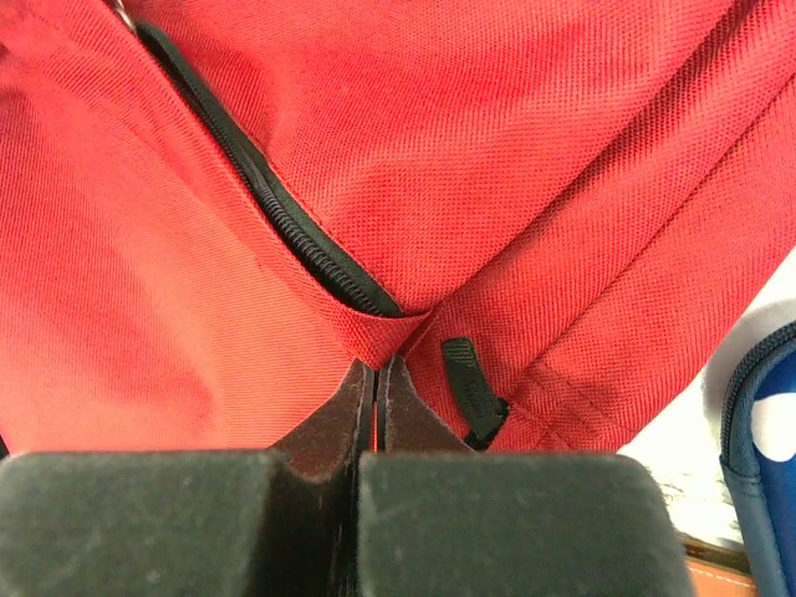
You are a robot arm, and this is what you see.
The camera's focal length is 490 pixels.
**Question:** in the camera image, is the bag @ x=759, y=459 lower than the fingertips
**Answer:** Yes.

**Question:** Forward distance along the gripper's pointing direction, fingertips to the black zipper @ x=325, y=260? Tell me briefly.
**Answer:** Still 0.011 meters.

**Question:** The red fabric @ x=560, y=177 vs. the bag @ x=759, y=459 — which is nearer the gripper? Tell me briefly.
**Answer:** Pretty sure it's the red fabric.

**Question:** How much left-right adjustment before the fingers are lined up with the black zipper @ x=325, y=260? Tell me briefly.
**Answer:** For the black zipper @ x=325, y=260: 0.014 meters left.

